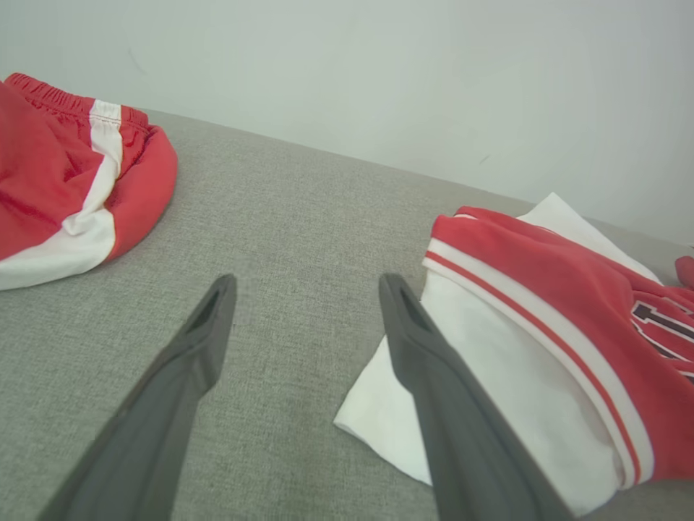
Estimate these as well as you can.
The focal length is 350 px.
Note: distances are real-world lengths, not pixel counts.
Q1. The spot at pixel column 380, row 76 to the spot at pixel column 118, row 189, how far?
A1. I get 457mm.

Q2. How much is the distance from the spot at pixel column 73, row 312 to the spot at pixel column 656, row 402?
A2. I get 289mm.

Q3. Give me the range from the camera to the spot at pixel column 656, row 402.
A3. 169mm or so.

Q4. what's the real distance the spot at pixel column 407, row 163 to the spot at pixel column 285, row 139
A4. Just about 217mm.

